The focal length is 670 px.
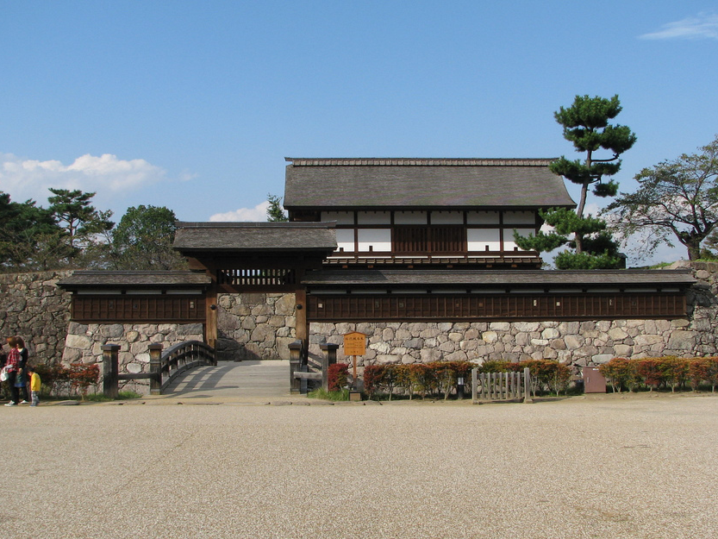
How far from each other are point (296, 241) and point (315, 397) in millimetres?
7132

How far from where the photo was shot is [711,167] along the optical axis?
30672 millimetres

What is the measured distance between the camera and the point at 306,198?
2893cm

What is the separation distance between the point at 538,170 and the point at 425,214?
692cm

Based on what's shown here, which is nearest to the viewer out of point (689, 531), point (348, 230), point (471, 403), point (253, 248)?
point (689, 531)

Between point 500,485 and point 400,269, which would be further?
point 400,269

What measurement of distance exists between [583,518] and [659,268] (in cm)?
1837

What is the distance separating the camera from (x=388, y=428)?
10.6 meters

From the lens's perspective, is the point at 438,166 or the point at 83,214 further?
the point at 83,214

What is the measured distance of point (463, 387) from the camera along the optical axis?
15.7 meters

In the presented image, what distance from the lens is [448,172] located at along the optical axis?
31.8 m

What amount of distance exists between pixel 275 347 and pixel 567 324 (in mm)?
9928

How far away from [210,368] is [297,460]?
42.2 ft

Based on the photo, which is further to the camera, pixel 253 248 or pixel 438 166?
pixel 438 166

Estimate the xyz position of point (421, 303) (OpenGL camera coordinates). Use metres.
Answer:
(1.98, -1.10, -21.30)

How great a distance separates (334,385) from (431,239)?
14.0 meters

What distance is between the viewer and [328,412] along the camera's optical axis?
41.8 feet

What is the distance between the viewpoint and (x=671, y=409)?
13288 millimetres

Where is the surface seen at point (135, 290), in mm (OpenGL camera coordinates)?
(-7155, -666, -21396)

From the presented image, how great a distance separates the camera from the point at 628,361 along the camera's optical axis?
667 inches

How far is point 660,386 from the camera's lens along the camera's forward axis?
673 inches

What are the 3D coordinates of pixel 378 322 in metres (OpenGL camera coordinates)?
(0.63, -1.68, -21.25)

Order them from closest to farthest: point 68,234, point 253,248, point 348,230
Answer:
point 253,248
point 348,230
point 68,234
